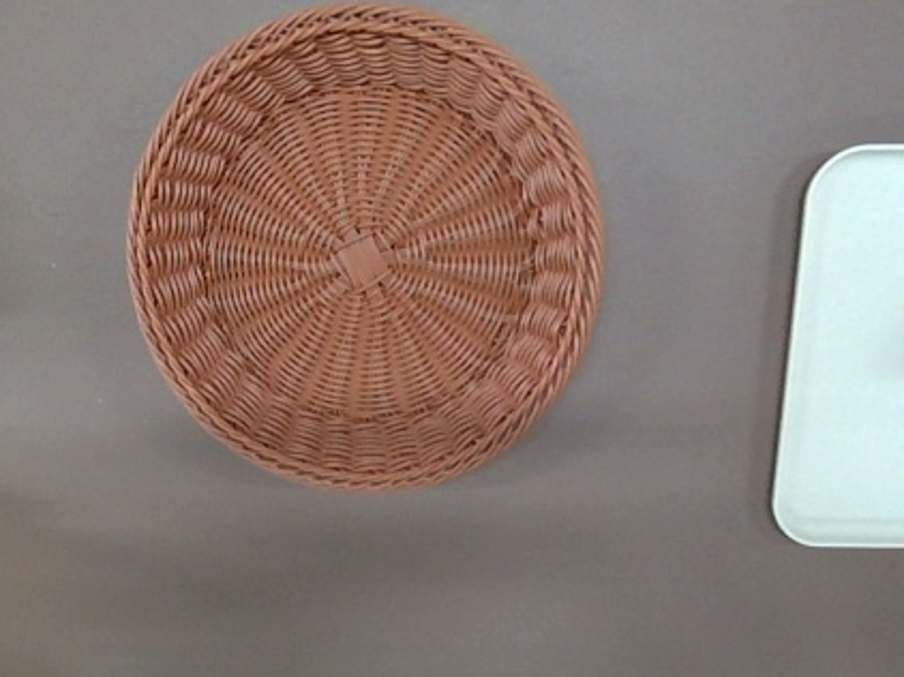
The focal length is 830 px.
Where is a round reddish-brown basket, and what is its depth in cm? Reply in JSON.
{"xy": [365, 213], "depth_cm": 54.3}
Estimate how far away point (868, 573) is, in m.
0.59
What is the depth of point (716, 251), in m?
0.54
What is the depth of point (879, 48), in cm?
50.6
